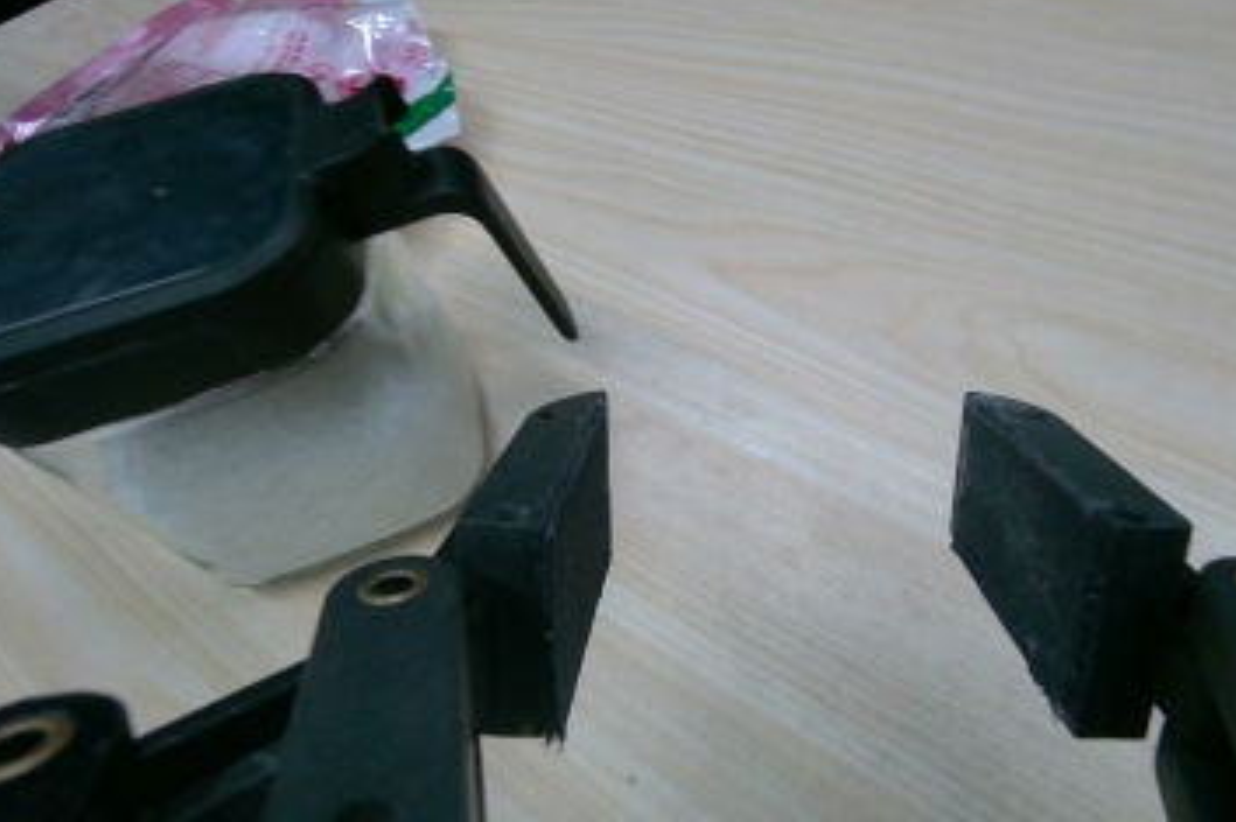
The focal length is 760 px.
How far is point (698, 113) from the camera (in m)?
0.29
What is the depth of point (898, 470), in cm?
18.5
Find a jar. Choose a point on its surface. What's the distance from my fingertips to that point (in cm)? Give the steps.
Where the fingertips would meet: pixel (780, 446), depth: about 11.2 cm
Jar: pixel (222, 362), depth: about 13.0 cm
Forward = object depth - fingertip depth = 13.0 - 11.2 = 1.8 cm
Right of the fingertips: about -9.4 cm
Down from the fingertips: about -1.3 cm
Total distance = sqrt(forward^2 + right^2 + down^2) = sqrt(1.8^2 + (-9.4)^2 + (-1.3)^2) = 9.7 cm
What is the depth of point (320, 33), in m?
0.31
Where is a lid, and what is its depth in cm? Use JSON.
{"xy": [176, 215], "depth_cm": 13.2}
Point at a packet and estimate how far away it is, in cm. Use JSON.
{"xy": [341, 36], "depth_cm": 30.8}
